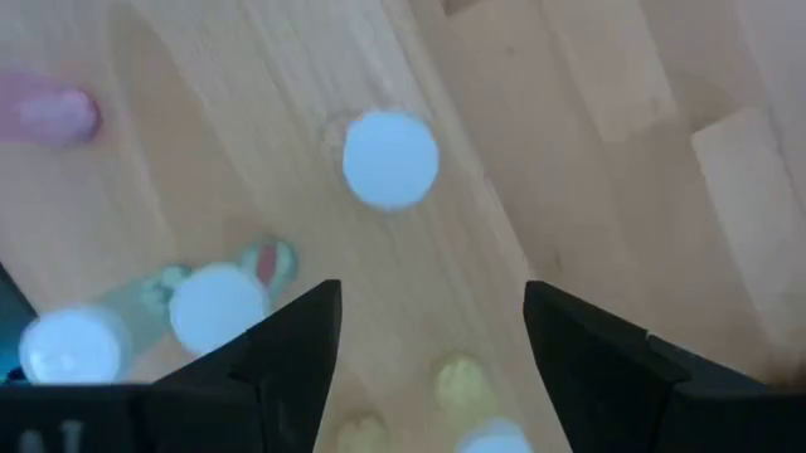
I'm curious how wide the round white-capped bottle at 392,160 is. Measure in meters. Reply in plain English.
Somewhere near 0.025 m.
Which is farther from the spot the photo was taken from, the pink bottle at 49,115 or the round white-capped bottle at 392,160? Reply in plain English.
The pink bottle lies farther out.
